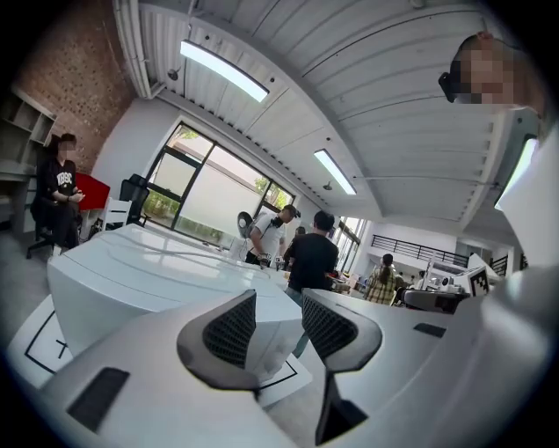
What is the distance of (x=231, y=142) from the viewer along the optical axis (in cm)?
261.5

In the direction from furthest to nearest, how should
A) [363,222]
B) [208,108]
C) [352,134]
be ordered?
[363,222]
[208,108]
[352,134]

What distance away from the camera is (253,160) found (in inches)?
118.30

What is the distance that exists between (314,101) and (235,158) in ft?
7.804

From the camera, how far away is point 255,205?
3537 millimetres

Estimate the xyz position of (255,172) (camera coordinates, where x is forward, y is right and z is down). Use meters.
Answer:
(3.375, -0.644, -1.385)

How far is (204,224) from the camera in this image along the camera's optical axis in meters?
2.882

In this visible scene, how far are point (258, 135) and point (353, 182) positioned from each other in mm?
2267

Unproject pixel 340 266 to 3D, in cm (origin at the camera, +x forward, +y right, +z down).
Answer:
(482.6, 239.8, 166.2)

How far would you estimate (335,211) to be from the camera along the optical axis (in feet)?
13.830

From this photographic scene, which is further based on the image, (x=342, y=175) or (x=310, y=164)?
(x=310, y=164)

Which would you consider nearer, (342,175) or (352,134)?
(352,134)

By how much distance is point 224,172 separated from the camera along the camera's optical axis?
9.640 feet

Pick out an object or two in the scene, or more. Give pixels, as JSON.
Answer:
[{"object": "microwave", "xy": [131, 271]}]

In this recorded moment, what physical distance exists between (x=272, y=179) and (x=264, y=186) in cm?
27.1

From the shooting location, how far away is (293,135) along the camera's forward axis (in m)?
2.132

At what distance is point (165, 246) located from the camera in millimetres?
319

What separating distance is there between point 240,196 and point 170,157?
1841 millimetres
